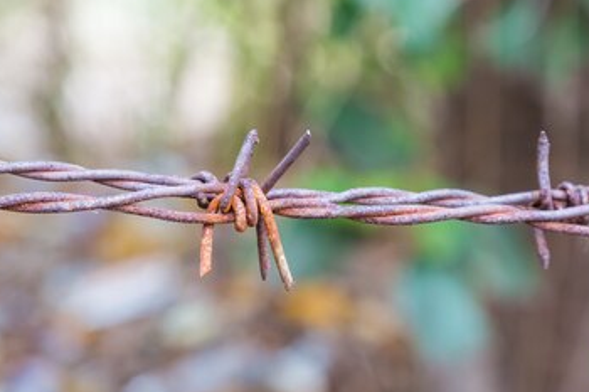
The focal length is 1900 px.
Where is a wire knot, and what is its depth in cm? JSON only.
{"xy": [246, 207], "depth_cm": 42.8}
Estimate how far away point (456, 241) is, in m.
0.686
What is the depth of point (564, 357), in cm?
83.7
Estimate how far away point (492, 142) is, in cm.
82.3
